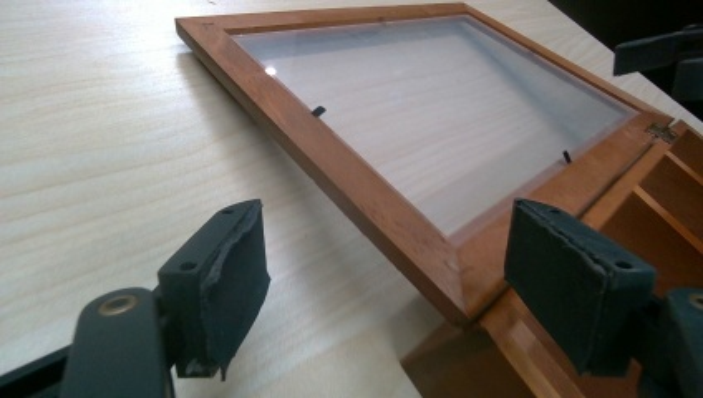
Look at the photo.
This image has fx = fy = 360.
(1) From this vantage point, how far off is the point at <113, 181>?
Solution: 13.9 cm
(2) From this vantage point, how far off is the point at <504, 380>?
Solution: 8.5 cm
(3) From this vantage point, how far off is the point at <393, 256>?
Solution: 10.4 cm
